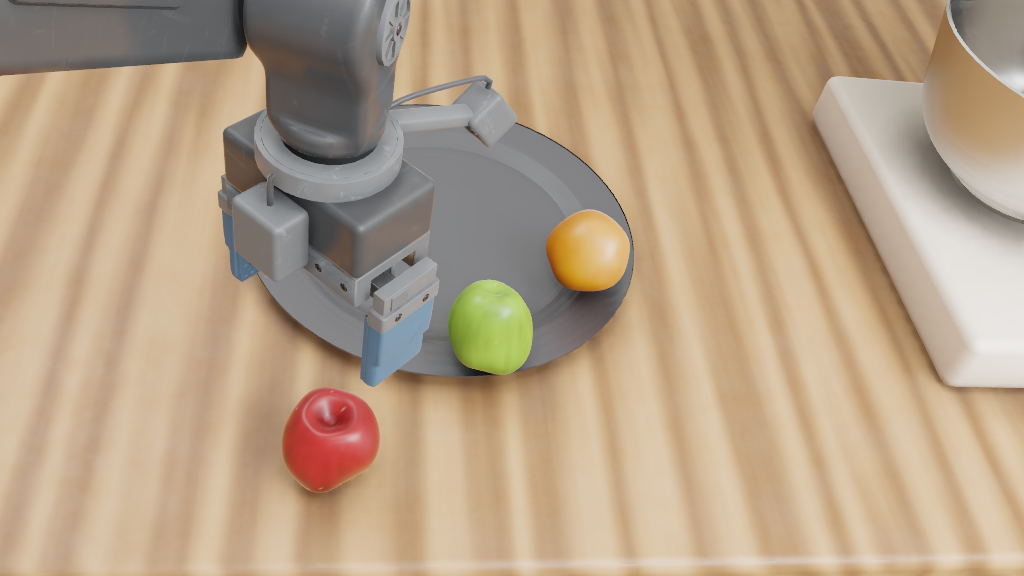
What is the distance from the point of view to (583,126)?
0.95m

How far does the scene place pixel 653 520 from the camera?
2.161 ft

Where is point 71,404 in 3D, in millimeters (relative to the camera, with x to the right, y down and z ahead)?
(-294, 78, 647)

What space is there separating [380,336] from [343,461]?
0.464 feet

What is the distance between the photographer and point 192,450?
2.095 ft

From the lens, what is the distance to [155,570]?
0.58 meters

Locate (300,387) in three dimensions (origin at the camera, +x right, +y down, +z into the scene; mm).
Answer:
(-150, 70, 686)

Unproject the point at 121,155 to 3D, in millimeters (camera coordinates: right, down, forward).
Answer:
(-329, -112, 818)

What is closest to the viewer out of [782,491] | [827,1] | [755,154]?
[782,491]

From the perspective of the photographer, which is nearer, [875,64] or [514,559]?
[514,559]

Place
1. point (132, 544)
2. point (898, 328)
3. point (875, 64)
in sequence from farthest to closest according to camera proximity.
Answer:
point (875, 64) → point (898, 328) → point (132, 544)

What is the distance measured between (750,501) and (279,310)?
1.216ft

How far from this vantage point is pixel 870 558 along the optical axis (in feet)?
2.19

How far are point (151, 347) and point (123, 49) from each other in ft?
1.32

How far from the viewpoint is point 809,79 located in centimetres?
107.7

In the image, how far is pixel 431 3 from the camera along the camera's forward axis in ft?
3.47

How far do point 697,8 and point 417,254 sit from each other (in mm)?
769

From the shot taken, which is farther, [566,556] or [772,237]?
[772,237]

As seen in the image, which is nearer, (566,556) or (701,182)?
(566,556)

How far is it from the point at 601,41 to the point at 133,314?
0.59 metres

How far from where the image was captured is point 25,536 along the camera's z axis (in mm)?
581

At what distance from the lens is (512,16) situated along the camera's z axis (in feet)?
3.50

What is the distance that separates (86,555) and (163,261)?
24.5 centimetres
